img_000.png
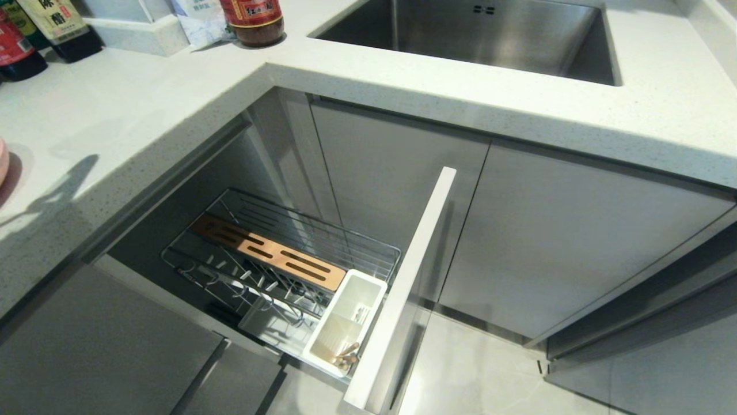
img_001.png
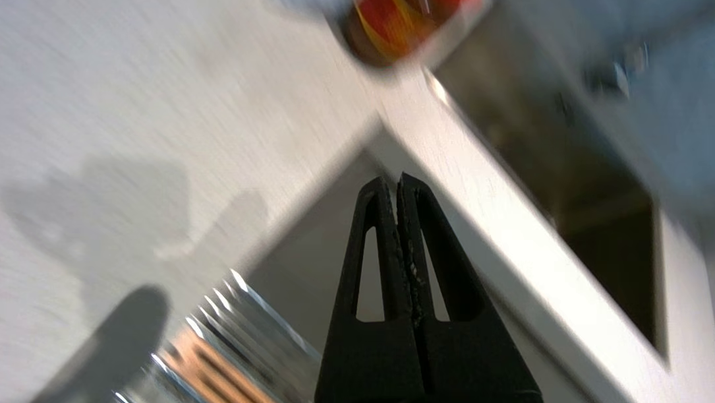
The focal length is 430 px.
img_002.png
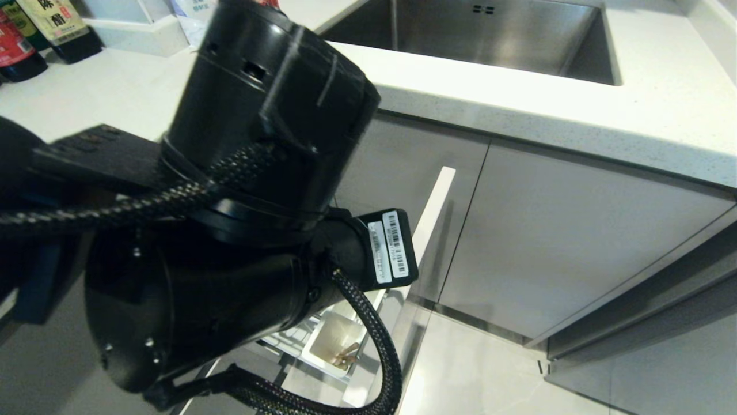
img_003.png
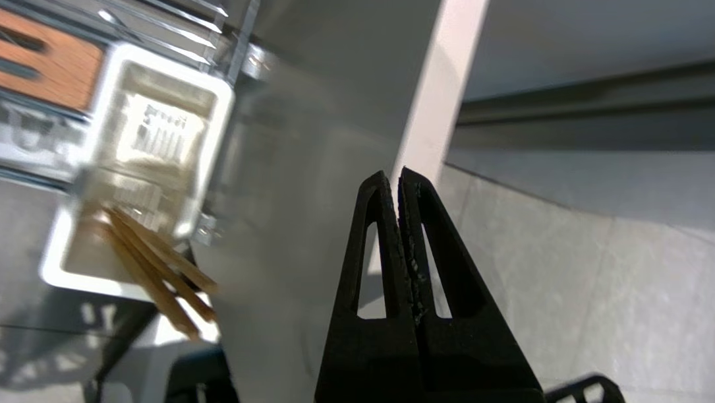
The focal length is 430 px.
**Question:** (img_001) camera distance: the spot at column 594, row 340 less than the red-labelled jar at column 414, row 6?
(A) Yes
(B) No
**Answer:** B

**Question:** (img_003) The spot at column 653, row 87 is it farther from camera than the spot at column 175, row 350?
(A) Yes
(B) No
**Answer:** B

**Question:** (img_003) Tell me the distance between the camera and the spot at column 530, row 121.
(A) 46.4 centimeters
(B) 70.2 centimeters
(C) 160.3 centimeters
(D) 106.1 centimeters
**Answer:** B

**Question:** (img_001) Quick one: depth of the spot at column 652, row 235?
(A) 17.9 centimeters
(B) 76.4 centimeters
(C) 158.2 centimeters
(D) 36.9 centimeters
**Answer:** B

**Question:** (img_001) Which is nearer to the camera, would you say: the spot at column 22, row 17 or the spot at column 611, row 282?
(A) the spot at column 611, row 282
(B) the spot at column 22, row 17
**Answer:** B

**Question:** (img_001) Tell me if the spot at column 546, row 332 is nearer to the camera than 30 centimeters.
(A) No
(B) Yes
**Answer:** A

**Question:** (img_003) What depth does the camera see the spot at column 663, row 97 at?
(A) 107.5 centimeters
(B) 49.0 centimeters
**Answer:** B

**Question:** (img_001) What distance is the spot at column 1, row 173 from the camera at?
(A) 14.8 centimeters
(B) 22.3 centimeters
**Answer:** B

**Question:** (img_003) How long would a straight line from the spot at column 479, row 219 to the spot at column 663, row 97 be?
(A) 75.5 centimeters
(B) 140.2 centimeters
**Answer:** A

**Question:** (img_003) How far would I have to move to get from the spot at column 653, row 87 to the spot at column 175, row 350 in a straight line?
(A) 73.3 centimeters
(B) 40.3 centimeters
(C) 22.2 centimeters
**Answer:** A

